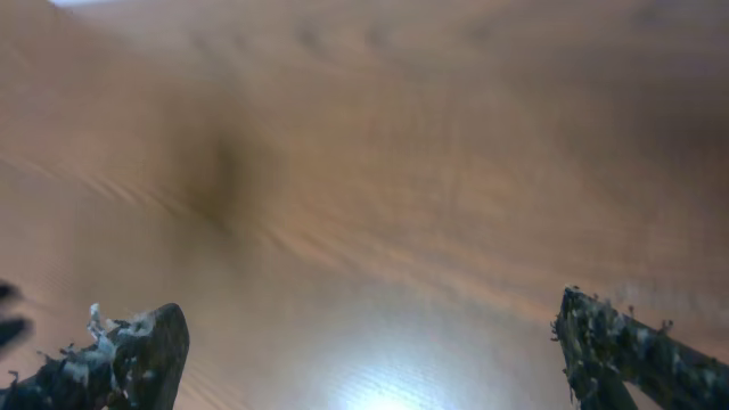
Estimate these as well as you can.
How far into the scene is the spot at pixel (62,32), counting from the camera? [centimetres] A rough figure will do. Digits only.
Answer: 71
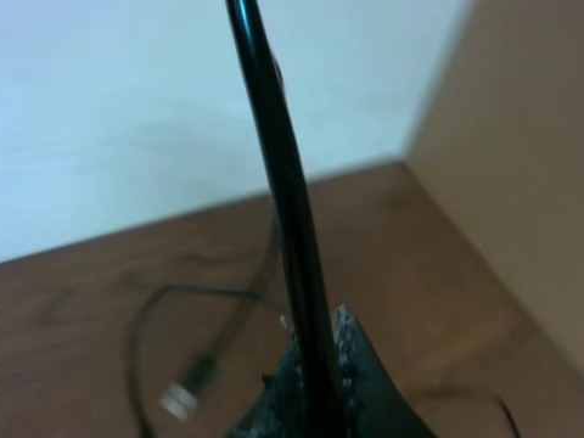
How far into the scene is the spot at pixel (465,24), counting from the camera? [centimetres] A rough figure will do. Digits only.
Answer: 47
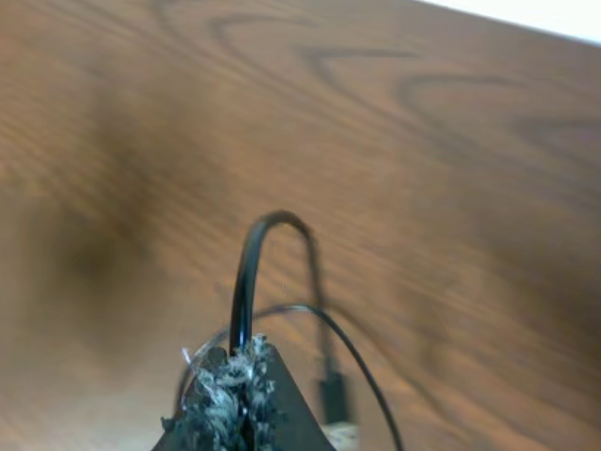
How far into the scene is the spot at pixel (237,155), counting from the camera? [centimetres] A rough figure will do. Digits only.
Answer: 43
